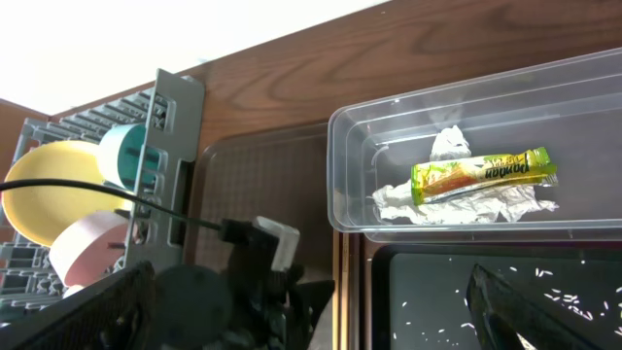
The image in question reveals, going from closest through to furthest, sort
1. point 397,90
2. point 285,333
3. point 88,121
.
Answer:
point 285,333 → point 397,90 → point 88,121

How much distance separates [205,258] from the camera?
19.84 inches

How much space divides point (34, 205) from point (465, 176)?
617mm

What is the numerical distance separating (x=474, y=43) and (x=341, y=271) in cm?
32.9

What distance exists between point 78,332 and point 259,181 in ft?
1.405

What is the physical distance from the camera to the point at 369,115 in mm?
347

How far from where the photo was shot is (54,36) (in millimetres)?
582

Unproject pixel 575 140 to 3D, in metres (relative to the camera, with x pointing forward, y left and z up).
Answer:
(0.312, -0.268, 0.033)

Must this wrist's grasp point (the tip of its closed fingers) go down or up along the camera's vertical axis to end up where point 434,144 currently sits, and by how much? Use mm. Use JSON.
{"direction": "up", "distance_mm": 68}

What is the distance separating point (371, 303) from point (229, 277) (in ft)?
0.563

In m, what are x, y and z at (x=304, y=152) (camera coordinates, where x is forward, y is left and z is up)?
(0.465, 0.005, 0.031)

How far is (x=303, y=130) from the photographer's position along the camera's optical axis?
1.552 feet

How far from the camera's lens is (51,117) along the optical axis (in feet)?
3.023

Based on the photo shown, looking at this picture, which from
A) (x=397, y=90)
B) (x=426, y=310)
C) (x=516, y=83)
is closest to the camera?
(x=516, y=83)

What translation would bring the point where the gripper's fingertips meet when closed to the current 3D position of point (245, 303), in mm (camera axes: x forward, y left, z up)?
(187, 56, -82)

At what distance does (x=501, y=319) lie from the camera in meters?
0.079

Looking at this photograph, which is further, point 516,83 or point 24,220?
point 24,220

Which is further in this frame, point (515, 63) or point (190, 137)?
point (190, 137)

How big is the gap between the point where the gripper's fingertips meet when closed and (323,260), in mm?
324

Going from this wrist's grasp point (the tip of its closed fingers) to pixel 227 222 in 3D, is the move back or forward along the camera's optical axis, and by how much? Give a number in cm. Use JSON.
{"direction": "forward", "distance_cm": 19.8}

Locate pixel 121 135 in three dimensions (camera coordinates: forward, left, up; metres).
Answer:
(0.490, 0.291, 0.059)

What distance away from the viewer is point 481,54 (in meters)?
0.381

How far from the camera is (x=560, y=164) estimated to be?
31.3cm

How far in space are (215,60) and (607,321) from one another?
0.663 metres

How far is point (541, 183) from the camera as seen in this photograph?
307mm

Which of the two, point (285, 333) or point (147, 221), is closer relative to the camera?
point (285, 333)

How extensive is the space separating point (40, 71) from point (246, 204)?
2.008ft
